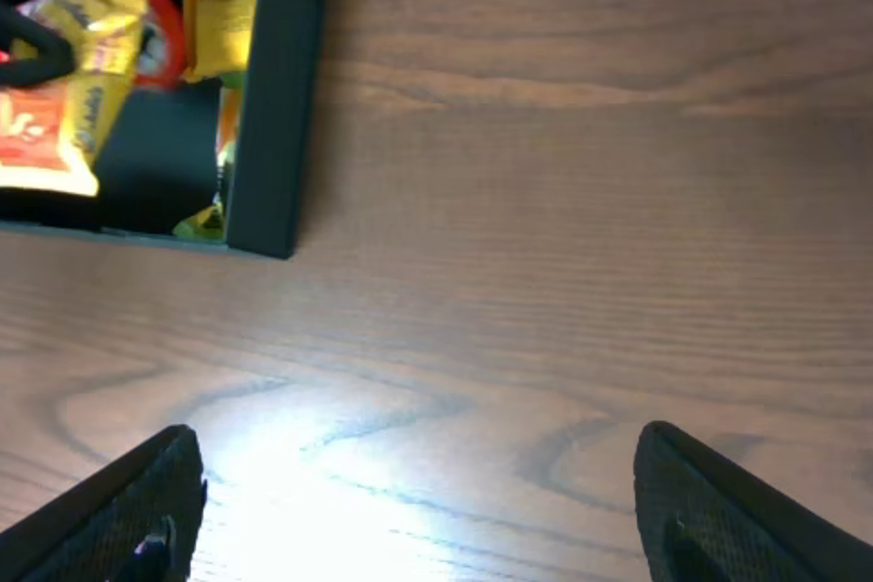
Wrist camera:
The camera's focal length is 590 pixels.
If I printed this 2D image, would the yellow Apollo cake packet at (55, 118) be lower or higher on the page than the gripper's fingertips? higher
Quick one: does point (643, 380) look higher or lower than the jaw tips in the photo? higher
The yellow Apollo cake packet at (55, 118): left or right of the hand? left
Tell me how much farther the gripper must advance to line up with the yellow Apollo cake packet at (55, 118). about 0.202 meters
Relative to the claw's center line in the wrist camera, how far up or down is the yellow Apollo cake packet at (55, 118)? up by 0.015 meters
